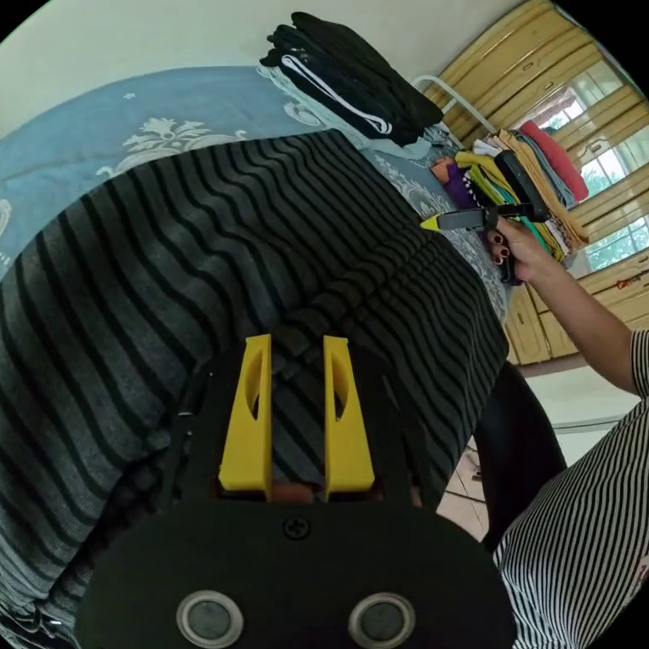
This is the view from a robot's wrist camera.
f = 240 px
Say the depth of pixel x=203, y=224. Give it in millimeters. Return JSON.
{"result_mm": 238}
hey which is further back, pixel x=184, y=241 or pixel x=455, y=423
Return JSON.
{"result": "pixel x=455, y=423"}
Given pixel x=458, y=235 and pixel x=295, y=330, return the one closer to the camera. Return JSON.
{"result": "pixel x=295, y=330"}
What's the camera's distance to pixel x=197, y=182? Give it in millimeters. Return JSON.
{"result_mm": 252}
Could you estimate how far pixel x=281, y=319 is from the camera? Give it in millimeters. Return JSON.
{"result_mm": 242}
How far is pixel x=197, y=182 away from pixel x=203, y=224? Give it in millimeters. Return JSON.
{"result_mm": 77}
